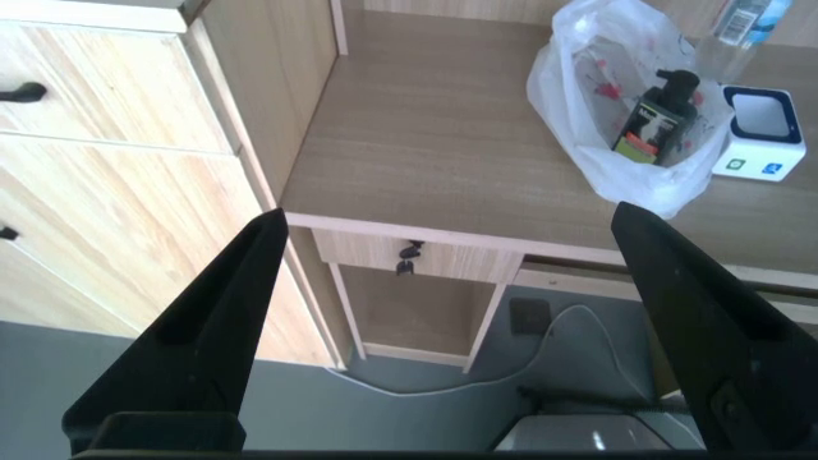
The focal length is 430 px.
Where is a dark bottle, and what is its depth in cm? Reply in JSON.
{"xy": [662, 115], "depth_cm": 47.5}
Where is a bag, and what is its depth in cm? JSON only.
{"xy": [617, 40], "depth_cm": 60.6}
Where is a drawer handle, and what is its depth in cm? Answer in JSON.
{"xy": [30, 93], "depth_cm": 36.3}
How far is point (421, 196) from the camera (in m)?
0.516
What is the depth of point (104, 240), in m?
0.594
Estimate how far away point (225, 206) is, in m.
0.480
